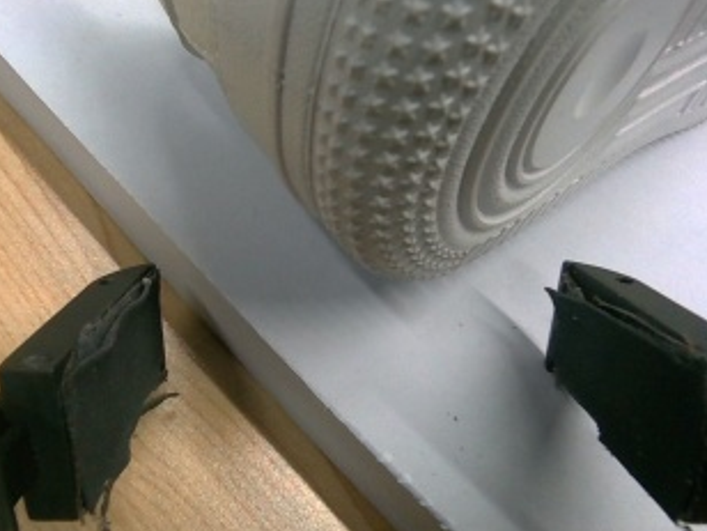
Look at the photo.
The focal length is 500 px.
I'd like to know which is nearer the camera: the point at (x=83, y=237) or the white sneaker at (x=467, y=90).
The white sneaker at (x=467, y=90).

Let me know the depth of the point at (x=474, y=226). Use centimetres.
Roughly 8.4 cm.

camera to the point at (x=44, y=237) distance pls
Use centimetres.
Roughly 11.0 cm.

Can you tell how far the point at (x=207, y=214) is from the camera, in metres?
Roughly 0.104 m.

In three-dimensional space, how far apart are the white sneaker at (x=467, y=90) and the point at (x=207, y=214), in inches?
Roughly 2.6 in.

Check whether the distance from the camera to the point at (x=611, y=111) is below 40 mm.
No.

